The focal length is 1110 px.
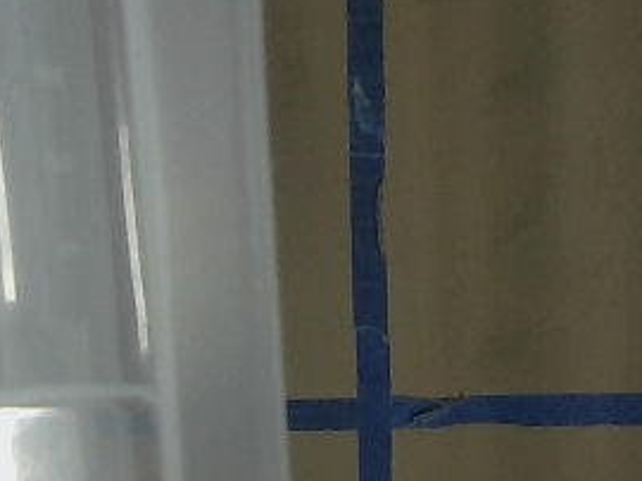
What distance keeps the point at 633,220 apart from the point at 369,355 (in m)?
0.085

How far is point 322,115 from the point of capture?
0.307 metres

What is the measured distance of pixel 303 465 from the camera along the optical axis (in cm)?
33.2

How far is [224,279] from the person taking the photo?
1.046ft

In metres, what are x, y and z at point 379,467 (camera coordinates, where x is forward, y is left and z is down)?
(0.332, -0.018, 0.068)

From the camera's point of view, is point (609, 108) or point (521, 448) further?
point (521, 448)

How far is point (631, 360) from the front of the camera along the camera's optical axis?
32.0 cm

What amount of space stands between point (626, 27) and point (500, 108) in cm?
4.0

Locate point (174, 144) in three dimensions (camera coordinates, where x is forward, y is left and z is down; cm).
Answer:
(31.0, 4.1, -2.7)

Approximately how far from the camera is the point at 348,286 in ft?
1.044

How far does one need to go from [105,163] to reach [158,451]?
88 millimetres

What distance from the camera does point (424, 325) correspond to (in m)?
0.320

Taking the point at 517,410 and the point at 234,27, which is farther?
the point at 517,410

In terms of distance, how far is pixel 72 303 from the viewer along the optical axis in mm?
321

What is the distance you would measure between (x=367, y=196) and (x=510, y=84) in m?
0.050

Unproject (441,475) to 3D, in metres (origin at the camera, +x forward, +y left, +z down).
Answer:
(0.331, -0.036, 0.070)

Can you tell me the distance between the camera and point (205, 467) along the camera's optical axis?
0.333m

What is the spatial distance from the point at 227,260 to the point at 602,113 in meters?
0.113

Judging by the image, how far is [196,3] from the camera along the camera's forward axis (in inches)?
11.83

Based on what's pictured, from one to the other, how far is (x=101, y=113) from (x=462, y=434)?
14.0cm

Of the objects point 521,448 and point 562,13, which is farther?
point 521,448
